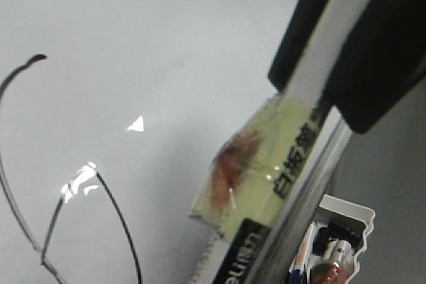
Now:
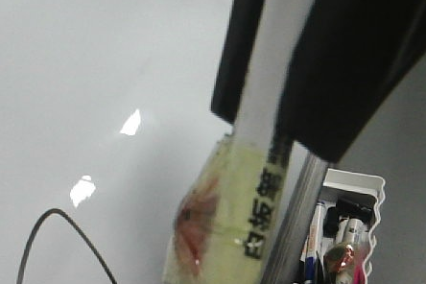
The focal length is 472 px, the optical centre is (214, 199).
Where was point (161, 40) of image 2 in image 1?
[200, 41]
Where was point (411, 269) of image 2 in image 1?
out of view
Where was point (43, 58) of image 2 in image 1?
[99, 36]
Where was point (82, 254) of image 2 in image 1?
[107, 212]
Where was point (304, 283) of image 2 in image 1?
out of view
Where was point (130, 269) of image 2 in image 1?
[146, 234]
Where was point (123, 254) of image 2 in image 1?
[141, 220]
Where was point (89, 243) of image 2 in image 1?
[115, 203]
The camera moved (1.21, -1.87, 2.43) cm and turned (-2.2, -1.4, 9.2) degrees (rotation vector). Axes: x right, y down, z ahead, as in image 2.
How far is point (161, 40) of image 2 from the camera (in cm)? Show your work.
Match in image 1: (200, 41)
Lens distortion: small
Without the rotation = (200, 41) rotated by (2.2, 1.4, -9.2) degrees = (185, 24)
Disparity in x = 185 - 161 = 24 px
Pixels from centre = 185 - 214 = -29 px
Depth = (focal length × move right - pixels from centre × move ahead) / disparity = (472 × 1.21 - (-29) × 2.43) / 24 = (571.12 - (-70.47)) / 24 = 641.59 / 24 = 26.7 cm
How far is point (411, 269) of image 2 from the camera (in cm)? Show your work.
Match in image 1: out of view, so can't triangulate
Depth by eye ≈ 128.0 cm
